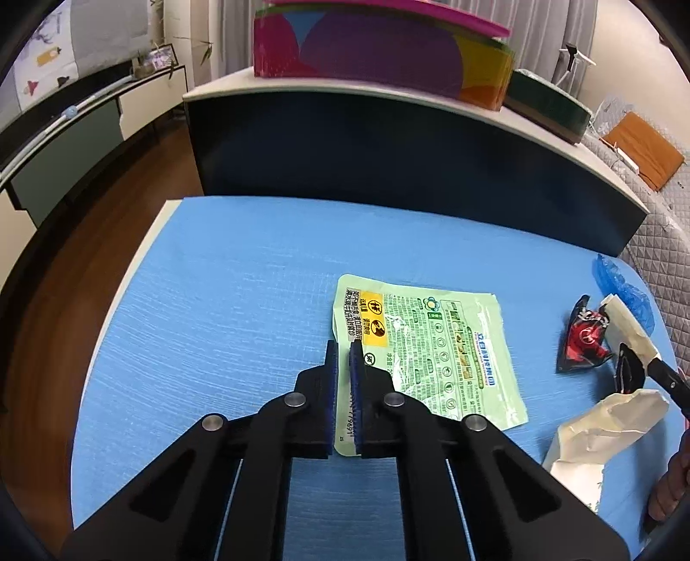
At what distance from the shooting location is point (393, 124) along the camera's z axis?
180mm

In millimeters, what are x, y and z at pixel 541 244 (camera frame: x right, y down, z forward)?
(211, -40, 228)

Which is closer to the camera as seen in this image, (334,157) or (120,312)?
(120,312)

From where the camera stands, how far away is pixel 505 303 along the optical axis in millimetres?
177

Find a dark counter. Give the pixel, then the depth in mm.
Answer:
(388, 143), 193 mm

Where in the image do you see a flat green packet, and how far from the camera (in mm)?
(431, 345), 149 mm

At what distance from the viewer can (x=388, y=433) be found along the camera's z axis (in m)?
0.069

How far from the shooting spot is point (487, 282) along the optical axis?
0.188 meters

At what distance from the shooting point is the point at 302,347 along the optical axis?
0.144 m

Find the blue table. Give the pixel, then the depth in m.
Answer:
(215,302), 0.154 m

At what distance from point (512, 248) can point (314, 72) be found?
24.3cm

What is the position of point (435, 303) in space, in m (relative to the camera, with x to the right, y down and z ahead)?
(0.059, 0.014, 0.167)

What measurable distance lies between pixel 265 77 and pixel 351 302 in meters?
0.215

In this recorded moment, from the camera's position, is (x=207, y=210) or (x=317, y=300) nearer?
(x=317, y=300)

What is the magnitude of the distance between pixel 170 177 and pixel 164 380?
1097 mm

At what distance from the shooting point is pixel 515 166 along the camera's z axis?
189 millimetres

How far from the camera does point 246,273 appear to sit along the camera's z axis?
170 mm

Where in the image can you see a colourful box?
(367, 47)

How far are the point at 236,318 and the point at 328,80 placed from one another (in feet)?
0.660

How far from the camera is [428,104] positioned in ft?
0.539

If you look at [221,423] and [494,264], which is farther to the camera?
[494,264]
